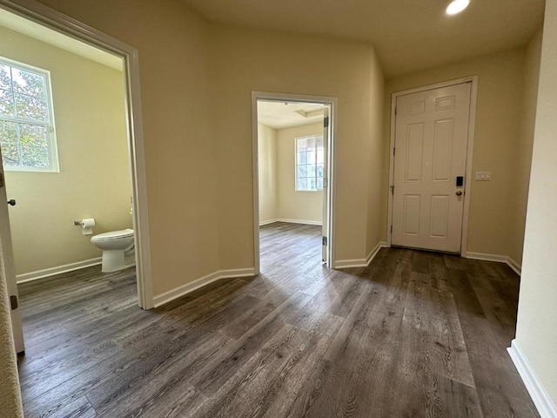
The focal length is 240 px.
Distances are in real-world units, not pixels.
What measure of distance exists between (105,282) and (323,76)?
10.3 ft

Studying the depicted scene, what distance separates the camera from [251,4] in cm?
204

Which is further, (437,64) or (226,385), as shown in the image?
(437,64)

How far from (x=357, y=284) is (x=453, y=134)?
242 centimetres

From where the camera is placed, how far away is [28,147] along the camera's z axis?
2459 mm

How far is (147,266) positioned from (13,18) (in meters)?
2.59

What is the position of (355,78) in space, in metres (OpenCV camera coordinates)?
(0.85, -1.43, 2.60)

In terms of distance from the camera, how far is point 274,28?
7.72 ft

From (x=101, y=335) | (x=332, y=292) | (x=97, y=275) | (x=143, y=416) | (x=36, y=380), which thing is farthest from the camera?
(x=97, y=275)

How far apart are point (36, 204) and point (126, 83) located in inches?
72.2

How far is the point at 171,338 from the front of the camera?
1.54 metres

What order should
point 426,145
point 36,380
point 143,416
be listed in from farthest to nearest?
point 426,145 > point 36,380 > point 143,416

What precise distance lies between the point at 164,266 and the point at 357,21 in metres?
2.86

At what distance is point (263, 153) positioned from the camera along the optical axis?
598 centimetres

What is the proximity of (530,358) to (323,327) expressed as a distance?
1.06m

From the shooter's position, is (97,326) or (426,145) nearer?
(97,326)

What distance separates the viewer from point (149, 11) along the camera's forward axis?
1814mm

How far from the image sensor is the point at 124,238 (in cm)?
264

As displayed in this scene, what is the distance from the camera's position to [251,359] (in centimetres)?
135

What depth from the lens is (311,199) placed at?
5984mm

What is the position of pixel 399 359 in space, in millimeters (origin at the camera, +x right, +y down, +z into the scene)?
(687, 856, 1345)

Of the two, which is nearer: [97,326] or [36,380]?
[36,380]

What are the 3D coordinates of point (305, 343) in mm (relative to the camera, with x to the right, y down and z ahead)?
(172, 844, 1479)
